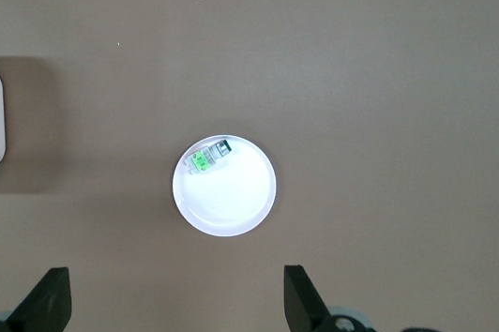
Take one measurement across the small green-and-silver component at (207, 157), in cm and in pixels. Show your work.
Physical span ~ 8.0 cm
Opposite edges: (188, 167), (228, 147)
Apparent span = sqrt((228 - 188)**2 + (167 - 147)**2) = 45 px
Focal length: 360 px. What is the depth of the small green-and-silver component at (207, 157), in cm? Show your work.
Distance from the camera = focal length * physical span / apparent span = 360 * 8.0 / 45 = 64.0 cm
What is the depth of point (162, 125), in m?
0.665
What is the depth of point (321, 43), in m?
0.634
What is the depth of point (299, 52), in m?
0.637
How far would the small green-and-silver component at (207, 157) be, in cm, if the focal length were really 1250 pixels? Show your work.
Distance from the camera = focal length * physical span / apparent span = 1250 * 8.0 / 45 = 222.2 cm
